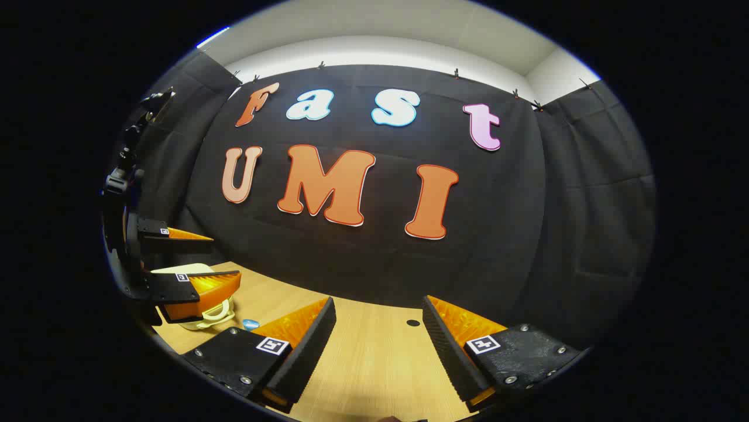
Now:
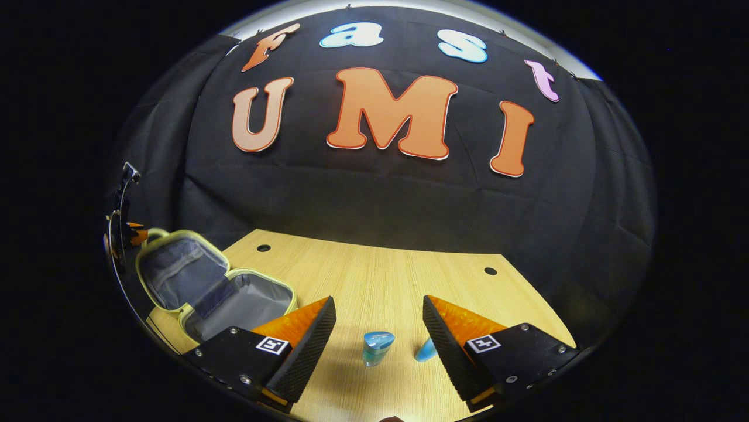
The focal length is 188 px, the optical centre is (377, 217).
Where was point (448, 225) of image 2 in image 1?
[370, 280]
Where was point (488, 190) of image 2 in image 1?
[406, 251]
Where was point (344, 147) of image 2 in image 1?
[289, 212]
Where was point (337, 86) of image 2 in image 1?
[288, 160]
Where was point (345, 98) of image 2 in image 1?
[291, 171]
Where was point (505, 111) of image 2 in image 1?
[422, 175]
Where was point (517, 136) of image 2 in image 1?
[436, 199]
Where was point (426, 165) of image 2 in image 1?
[347, 230]
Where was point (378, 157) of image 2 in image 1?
[312, 221]
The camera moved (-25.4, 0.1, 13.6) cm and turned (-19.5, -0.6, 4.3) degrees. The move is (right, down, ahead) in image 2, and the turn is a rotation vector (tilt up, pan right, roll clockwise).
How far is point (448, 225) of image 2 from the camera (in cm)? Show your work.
Match in image 1: (370, 280)
Lens distortion: too large to triangulate
Depth by eye ≈ 61.6 cm
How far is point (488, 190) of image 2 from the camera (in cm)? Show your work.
Match in image 1: (406, 251)
Lens distortion: too large to triangulate
Depth by eye ≈ 53.9 cm
